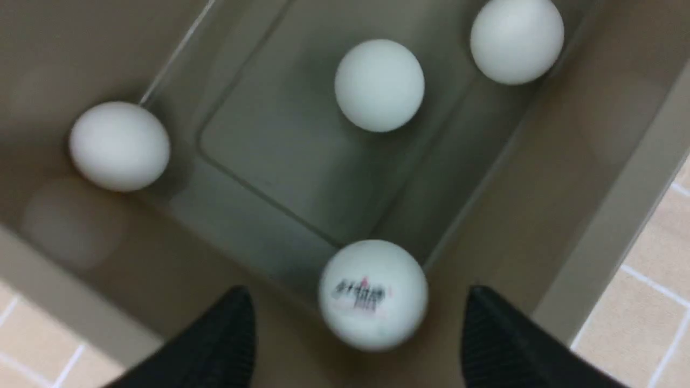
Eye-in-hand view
Depth of the printed ball located at 372,293 from the viewer?
Answer:
7.1 inches
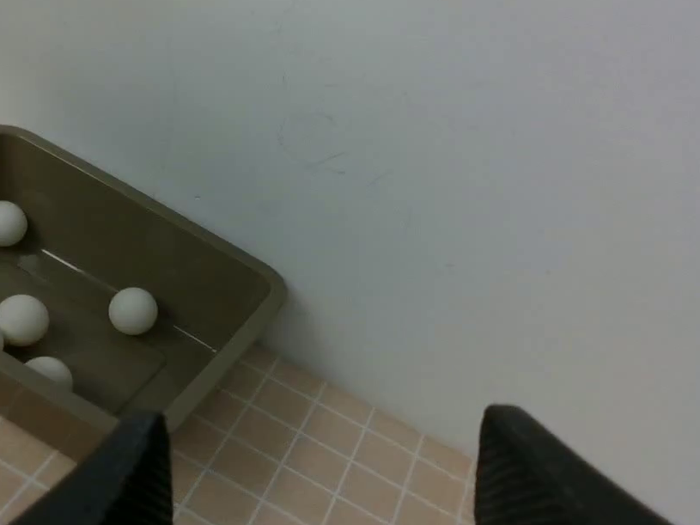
Depth of the white wall located at 506,153 from the viewer?
Answer:
21.8 inches
